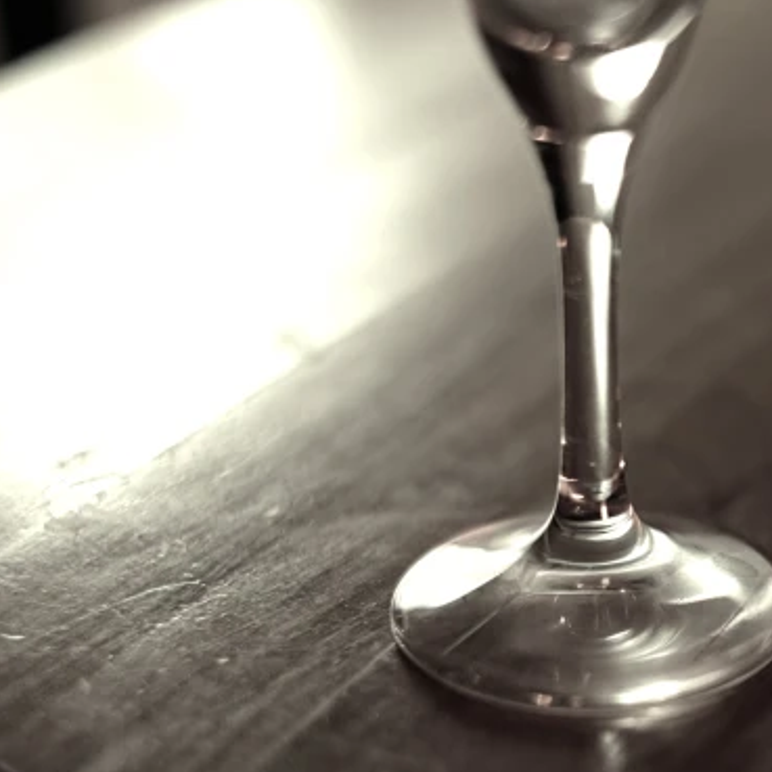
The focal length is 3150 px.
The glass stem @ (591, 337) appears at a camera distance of 505mm.
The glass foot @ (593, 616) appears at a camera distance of 506mm.
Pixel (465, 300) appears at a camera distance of 645mm.
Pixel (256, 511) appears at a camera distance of 547mm.
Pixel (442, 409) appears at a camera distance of 591mm.
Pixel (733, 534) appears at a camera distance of 544mm.
